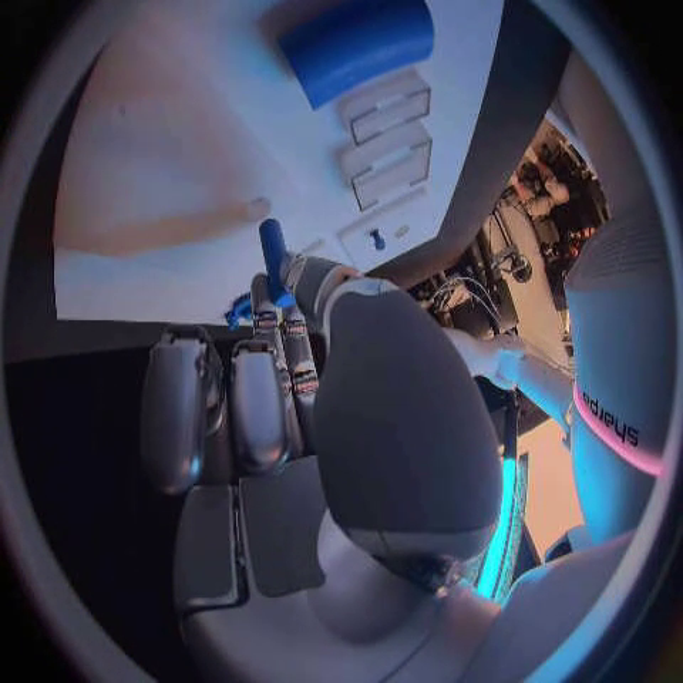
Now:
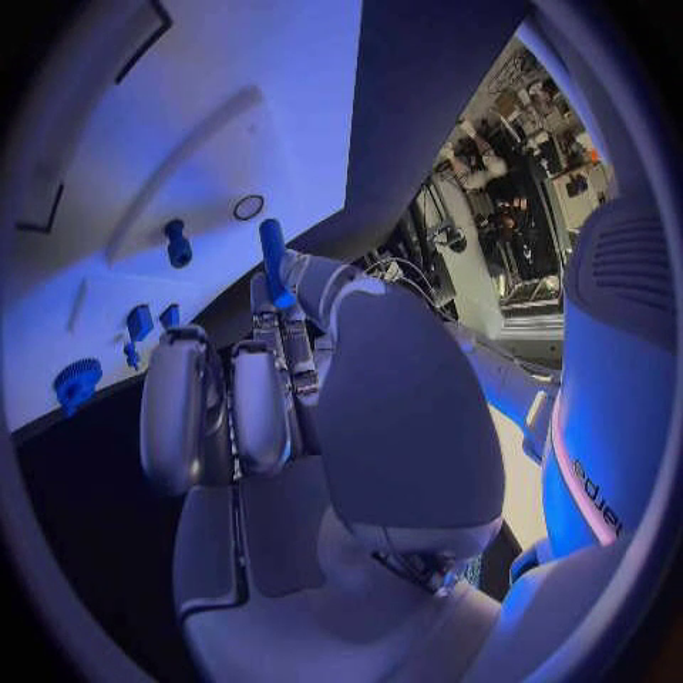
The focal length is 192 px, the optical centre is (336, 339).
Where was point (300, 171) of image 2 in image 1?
[425, 216]
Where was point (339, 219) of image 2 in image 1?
[432, 243]
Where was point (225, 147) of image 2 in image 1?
[407, 203]
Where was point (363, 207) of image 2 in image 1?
[447, 235]
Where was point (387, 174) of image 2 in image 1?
[464, 216]
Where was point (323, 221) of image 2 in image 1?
[424, 243]
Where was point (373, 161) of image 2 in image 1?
[458, 210]
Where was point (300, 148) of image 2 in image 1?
[429, 206]
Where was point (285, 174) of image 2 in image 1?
[419, 216]
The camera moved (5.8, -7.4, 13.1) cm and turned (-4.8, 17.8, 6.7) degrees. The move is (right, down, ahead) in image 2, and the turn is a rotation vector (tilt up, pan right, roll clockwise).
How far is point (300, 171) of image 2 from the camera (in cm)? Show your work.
Same point in image 1: (425, 216)
Lens distortion: too large to triangulate
Estimated depth ≈ 11.8 cm
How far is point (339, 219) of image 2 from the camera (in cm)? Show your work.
Same point in image 1: (432, 243)
Lens distortion: too large to triangulate
Estimated depth ≈ 24.2 cm
